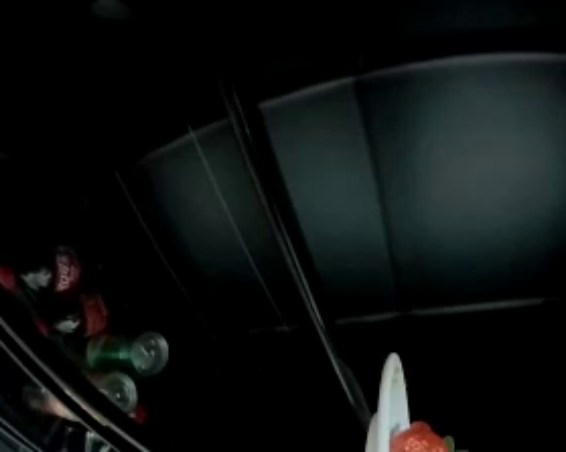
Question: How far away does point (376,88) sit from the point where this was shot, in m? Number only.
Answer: 0.300

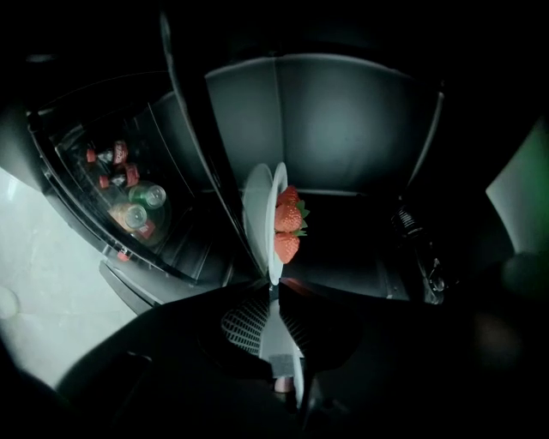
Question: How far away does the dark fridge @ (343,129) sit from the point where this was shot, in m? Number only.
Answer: 0.216

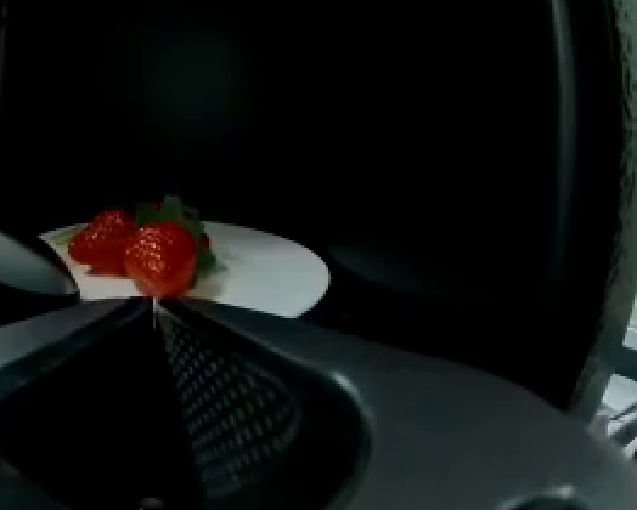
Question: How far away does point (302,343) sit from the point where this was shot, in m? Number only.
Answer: 0.091

